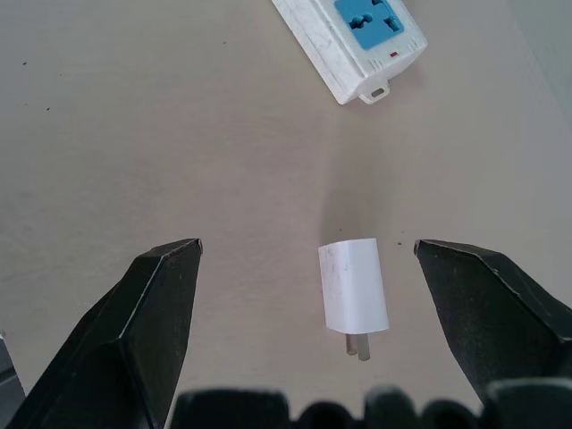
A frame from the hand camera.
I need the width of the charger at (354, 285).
Probably around 34 mm.
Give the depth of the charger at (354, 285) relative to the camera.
Depth: 189 mm.
